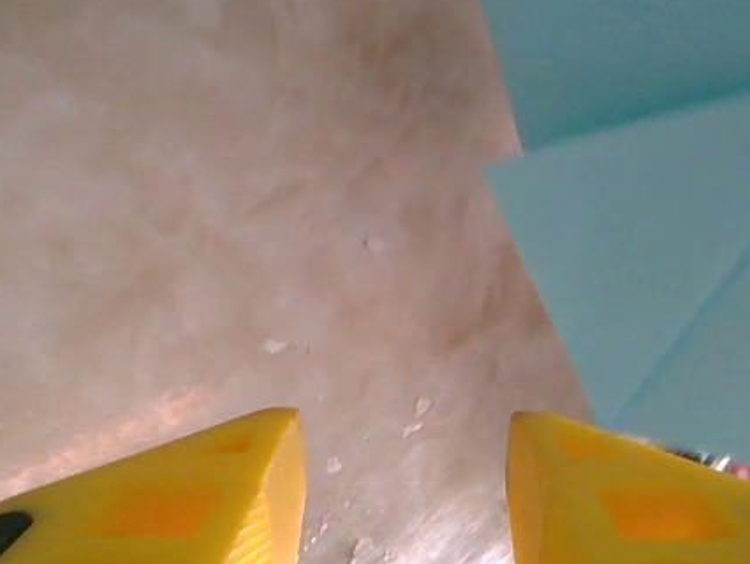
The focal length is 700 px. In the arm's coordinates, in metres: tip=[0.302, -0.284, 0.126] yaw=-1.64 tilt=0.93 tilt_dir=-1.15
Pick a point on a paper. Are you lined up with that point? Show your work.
Paper: at (719, 212)
Where the gripper would land if lowered straight down: (52, 309)
Offset right in the image ~ 0.102 m
Offset up in the image ~ 0.025 m
Image right, in the arm's axes = (cos(yaw), sin(yaw)) = (cos(-1.64), sin(-1.64)) = (-0.069, -0.998)
Image up, in the arm's axes = (-sin(yaw), cos(yaw)) = (0.998, -0.069)
Move = offset right * image right + offset up * image up = 0.102 * (-0.069, -0.998) + 0.025 * (0.998, -0.069) = (0.018, -0.104) m
Target = tip + move = (0.302, -0.284) + (0.018, -0.104) = (0.320, -0.388) m
Length of the move = sqrt(0.018**2 + (-0.104)**2) = 0.106 m
Lined up (within 0.02 m)? 0.106 >= 0.02, so no
